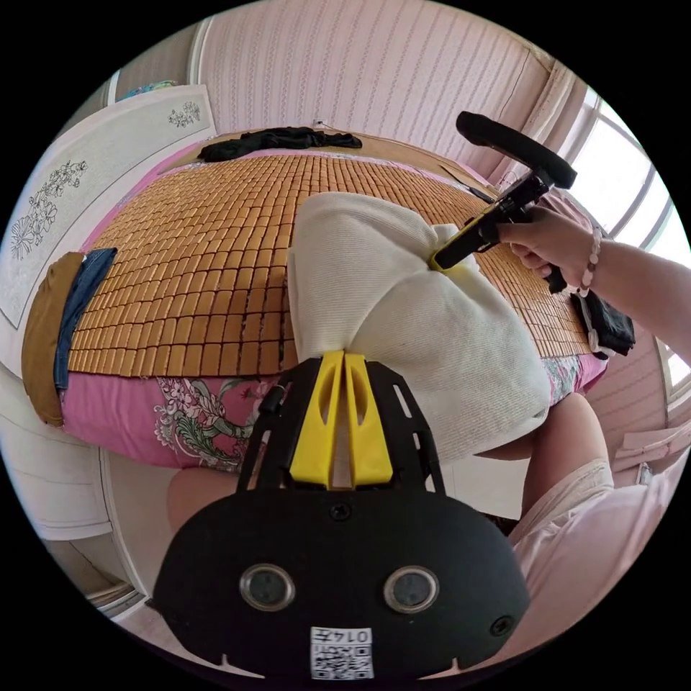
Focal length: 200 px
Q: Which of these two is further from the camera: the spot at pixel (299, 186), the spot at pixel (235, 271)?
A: spot at pixel (299, 186)
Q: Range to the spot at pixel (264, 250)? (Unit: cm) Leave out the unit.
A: 26.8
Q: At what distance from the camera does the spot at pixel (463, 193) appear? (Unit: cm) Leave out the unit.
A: 62.4
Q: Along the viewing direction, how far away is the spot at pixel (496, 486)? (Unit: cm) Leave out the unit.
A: 68.9
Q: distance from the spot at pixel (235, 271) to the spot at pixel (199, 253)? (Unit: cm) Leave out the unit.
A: 8.8
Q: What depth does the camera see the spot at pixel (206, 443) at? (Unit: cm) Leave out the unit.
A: 16.9
